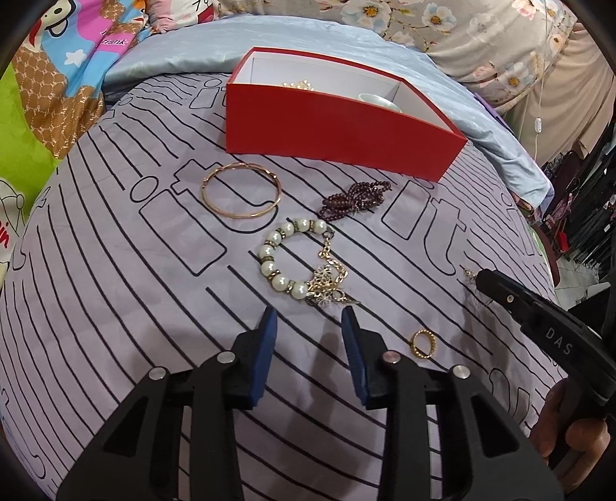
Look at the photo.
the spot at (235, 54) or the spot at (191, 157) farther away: the spot at (235, 54)
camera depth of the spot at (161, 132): 189 mm
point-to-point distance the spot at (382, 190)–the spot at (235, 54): 344 mm
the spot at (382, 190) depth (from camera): 194 mm
